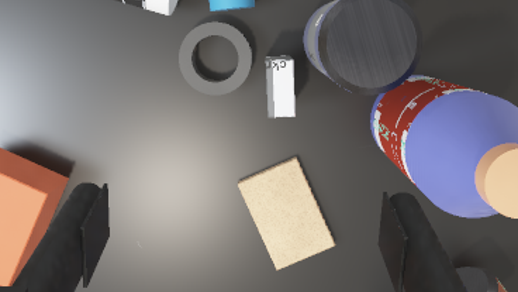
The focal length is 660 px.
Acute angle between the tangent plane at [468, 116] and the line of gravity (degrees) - 26 deg
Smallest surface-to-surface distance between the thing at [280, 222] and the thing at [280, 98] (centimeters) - 3.7 cm
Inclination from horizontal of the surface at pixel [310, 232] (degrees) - 0 deg
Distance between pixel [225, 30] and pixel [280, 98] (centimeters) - 6.9 cm
